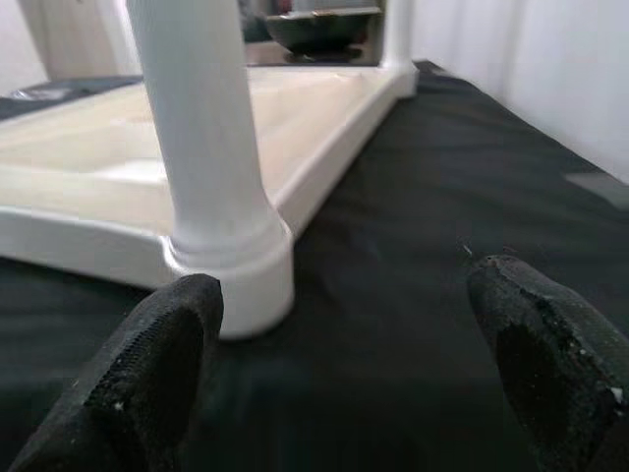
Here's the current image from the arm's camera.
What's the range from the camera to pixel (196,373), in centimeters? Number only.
7.9

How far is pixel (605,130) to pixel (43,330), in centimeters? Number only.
48.9

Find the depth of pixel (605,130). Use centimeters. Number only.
39.5

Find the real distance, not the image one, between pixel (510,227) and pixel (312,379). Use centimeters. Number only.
17.4

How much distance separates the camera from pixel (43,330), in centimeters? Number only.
18.8

